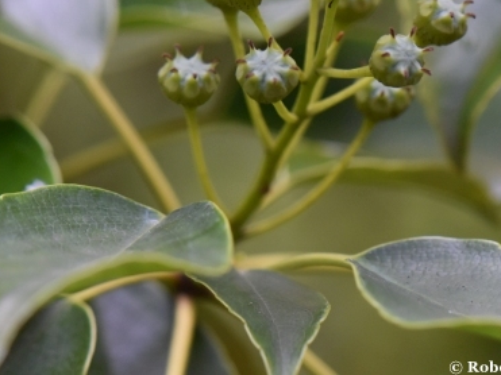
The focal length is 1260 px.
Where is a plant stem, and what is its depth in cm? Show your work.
Position in the image: (133, 143)
Edges: (88, 74), (176, 208)
Apparent size = sqrt((176 - 88)^2 + (208 - 74)^2) = 160 px
Actual size: about 2.4 cm
Depth = focal length * actual size / apparent size = 1260 * 2.4 / 160 = 18.9 cm
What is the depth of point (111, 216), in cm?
13.5
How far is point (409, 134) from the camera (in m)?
0.213
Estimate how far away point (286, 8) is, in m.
0.201
